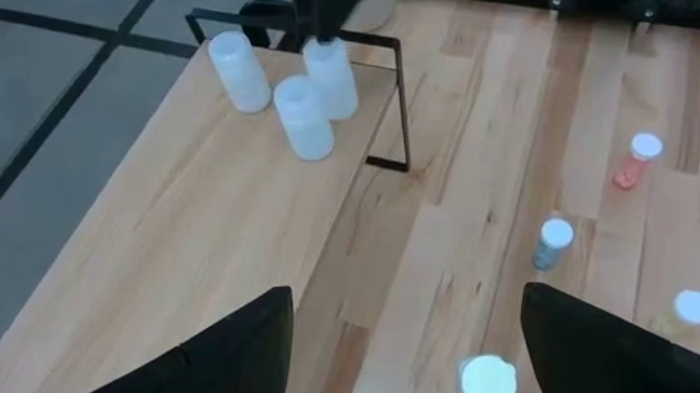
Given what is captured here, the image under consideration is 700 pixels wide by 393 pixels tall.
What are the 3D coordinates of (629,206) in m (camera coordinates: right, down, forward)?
(0.285, 0.010, 0.479)

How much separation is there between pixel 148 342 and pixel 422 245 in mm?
275

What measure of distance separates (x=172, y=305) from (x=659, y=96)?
1.822 ft

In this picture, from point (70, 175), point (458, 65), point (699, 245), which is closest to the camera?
point (699, 245)

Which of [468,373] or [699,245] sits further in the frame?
[699,245]

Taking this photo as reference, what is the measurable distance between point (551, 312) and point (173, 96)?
41.8 centimetres

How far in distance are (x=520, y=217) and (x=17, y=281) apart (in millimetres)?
1577

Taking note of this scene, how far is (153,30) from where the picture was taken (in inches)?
78.96

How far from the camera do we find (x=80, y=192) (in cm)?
162.2

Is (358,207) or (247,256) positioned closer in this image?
(247,256)

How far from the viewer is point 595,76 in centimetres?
57.1

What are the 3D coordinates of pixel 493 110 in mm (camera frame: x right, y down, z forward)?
(170, -102, 568)

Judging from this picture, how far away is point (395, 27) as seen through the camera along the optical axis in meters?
0.665

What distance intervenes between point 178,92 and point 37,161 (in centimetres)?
159.6

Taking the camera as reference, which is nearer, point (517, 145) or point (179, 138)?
point (179, 138)

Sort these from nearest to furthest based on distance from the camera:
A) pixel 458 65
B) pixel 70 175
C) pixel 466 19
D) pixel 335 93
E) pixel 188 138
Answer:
pixel 335 93 → pixel 188 138 → pixel 458 65 → pixel 466 19 → pixel 70 175

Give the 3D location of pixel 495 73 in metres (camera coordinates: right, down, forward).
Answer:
(0.179, -0.152, 0.596)

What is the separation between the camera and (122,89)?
185.0cm

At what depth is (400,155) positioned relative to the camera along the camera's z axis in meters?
0.554

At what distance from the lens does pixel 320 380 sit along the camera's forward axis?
43.6cm

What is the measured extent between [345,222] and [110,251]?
23.5 cm

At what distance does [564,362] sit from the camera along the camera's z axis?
0.279 ft

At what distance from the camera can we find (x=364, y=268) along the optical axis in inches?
19.21
